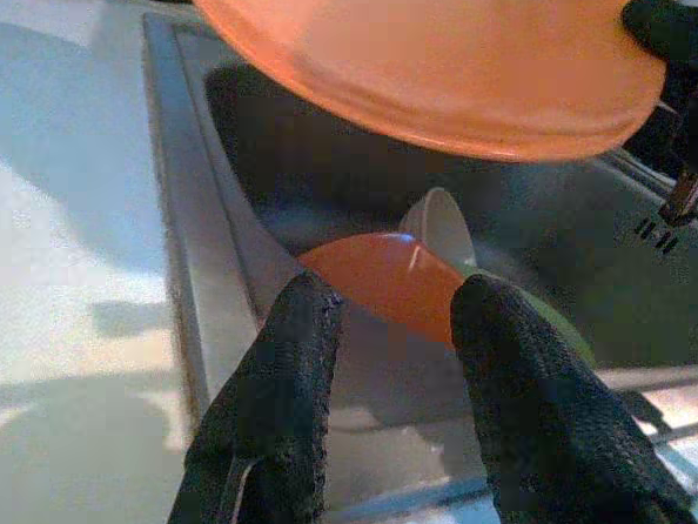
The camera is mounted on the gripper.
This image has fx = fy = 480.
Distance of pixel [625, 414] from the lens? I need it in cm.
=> Its depth is about 6.3cm.
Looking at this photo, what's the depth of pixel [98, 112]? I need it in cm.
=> It's 24.6cm away.
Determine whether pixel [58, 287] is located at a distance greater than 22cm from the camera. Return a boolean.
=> False
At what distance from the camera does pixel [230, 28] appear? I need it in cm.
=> Its depth is about 16.0cm.
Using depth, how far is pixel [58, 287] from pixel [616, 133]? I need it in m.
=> Looks like 0.202m.
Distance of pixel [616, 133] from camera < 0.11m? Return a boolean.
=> False
